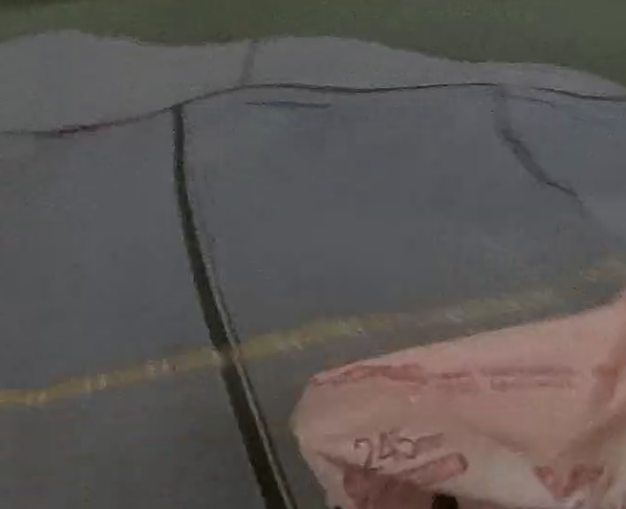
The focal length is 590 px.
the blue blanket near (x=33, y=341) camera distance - 6.9 in
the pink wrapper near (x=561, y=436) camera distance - 4.2 in
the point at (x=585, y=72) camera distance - 14.2 in
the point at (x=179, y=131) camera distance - 9.9 in
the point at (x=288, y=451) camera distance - 6.2 in
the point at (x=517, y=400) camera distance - 4.4 in
